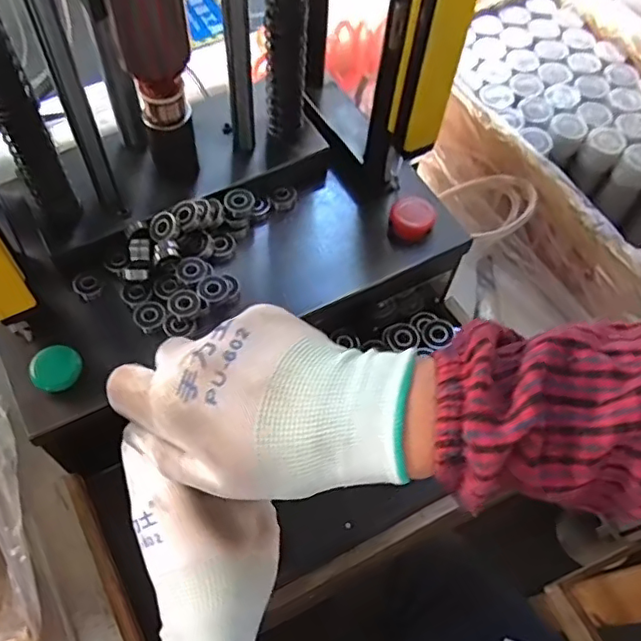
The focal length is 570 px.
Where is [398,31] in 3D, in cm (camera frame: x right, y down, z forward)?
(4.9, -18.8, 42.3)

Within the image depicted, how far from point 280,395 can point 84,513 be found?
28.4 cm

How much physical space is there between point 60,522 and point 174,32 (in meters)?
0.393

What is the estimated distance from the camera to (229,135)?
21.08 inches

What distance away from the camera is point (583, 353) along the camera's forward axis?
0.872 feet

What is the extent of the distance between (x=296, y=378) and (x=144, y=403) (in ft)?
0.252

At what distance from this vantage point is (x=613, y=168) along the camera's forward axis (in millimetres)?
615

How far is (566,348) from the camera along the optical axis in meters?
0.265

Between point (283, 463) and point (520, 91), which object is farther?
point (520, 91)

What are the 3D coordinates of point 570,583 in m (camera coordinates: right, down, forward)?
(0.439, 0.469, 0.995)

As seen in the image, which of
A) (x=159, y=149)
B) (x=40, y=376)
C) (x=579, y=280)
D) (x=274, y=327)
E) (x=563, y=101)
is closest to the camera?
(x=274, y=327)

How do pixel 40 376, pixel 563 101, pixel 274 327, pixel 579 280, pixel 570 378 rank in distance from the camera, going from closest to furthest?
pixel 570 378
pixel 274 327
pixel 40 376
pixel 579 280
pixel 563 101

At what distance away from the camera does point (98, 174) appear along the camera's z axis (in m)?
0.463

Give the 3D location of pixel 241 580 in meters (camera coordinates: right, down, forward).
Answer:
(-0.043, 0.142, 0.291)

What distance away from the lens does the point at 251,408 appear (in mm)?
266

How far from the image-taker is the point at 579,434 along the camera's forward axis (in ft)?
0.812

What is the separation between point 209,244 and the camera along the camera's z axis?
1.586ft

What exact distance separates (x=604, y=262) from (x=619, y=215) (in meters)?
0.132

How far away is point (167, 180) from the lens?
494mm

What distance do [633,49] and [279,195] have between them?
42.5 centimetres

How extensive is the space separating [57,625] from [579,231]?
0.545 metres

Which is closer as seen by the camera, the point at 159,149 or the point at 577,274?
the point at 159,149
